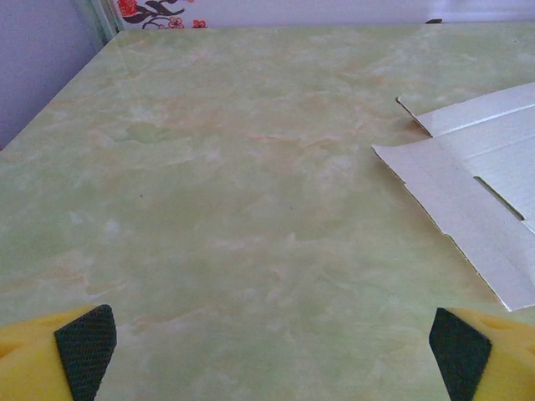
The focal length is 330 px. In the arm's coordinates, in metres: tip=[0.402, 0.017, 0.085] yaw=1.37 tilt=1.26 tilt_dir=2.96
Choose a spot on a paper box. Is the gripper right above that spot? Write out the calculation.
Paper box: pixel (471, 175)
Where the gripper would land: (280, 373)
Gap right in the picture ≈ 0.128 m
Gap up in the picture ≈ 0.121 m
Picture right, in the arm's axes = (cos(yaw), sin(yaw)) = (cos(1.37), sin(1.37)) = (0.199, 0.980)
Picture up, in the arm's axes = (-sin(yaw), cos(yaw)) = (-0.980, 0.199)
Move = gap right × picture right + gap up × picture up = 0.128 × (0.199, 0.980) + 0.121 × (-0.980, 0.199) = (-0.093, 0.150) m
Goal = tip + move = (0.402, 0.017) + (-0.093, 0.150) = (0.309, 0.167) m
Length of the move = √((-0.093)² + 0.150²) = 0.176 m
Lined up (within 0.02 m)? 0.176 ≥ 0.02, so no
